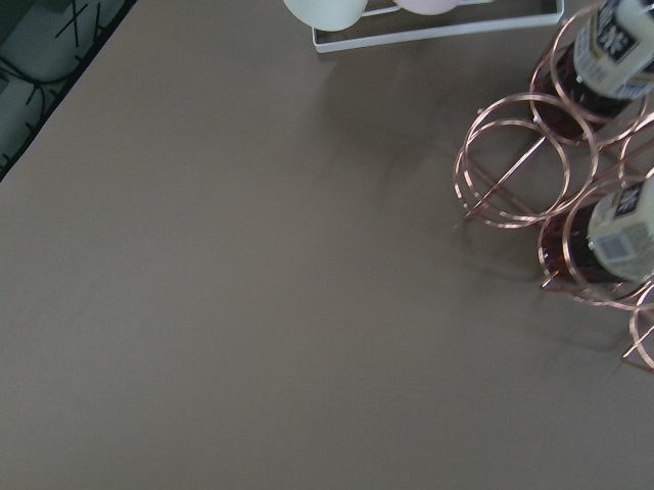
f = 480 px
Looking through the camera, the point at column 612, row 199 is about 31.4 cm away.
The depth at the point at column 469, row 114 is 44.5 cm.
The image puts the point at column 407, row 19 at a depth of 45.5 cm.
From the viewpoint of this photo, the point at column 299, row 39 is 47.6 cm away.
The depth of the point at column 59, row 407 is 49.4 cm.
